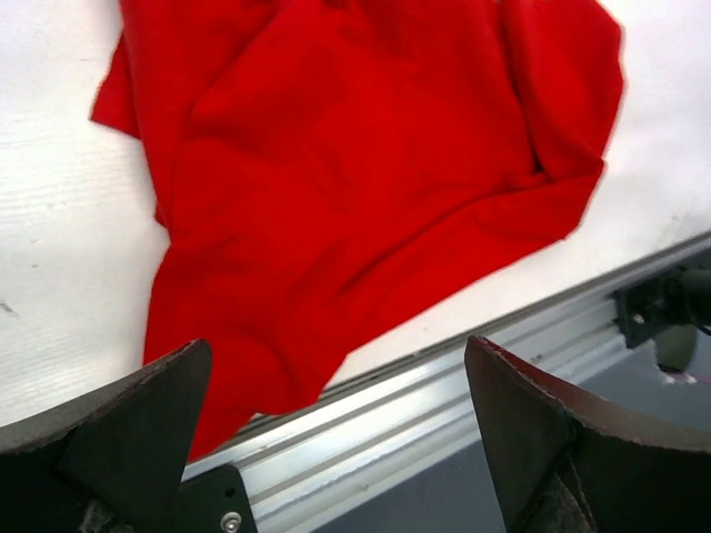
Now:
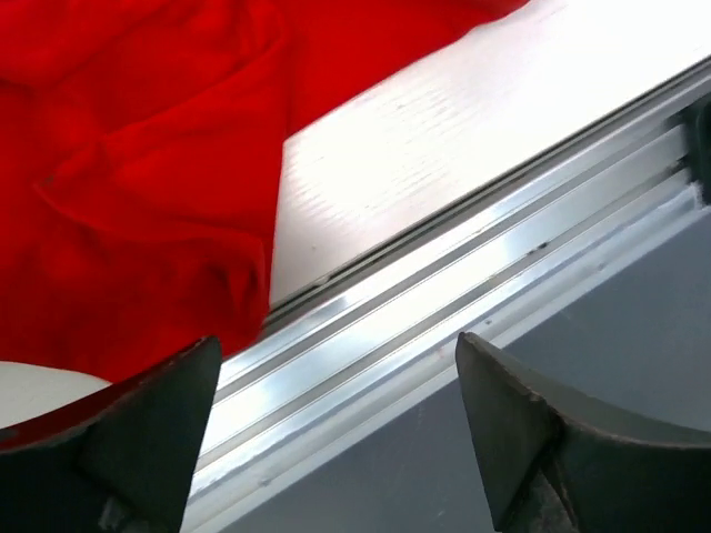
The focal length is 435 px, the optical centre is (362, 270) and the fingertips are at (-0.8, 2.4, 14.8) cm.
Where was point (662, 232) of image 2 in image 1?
[606, 361]
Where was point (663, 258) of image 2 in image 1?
[604, 378]
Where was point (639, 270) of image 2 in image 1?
[593, 382]
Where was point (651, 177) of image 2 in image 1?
[597, 327]
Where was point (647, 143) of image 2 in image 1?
[593, 307]
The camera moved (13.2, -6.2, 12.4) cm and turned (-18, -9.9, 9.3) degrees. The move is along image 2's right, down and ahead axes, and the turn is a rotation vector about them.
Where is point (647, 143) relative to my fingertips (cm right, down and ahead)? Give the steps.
In image 1: (593, 307)
Lens distortion: small
With the camera's turn undone = (593, 307) rotated by (18, 9.9, -9.3) degrees = (704, 113)
Disparity in x = 704 - 647 = 57 px
Pixels from centre = 704 - 362 = 342 px
Depth = (focal length * move right - pixels from centre * move ahead) / disparity = (435 * 13.2 - 342 * 12.4) / 57 = (5742 - 4240.8) / 57 = 1501.2 / 57 = 26.3 cm
Right of the camera ≈ 17.5 cm
Down from the camera ≈ -7.8 cm
Offset = (right, down, depth) - fingertips = (17.5, -7.8, 26.3) - (-0.8, 2.4, 14.8) = (18.3, -10.2, 11.5) cm
Would the fingertips close on that exact spot? no
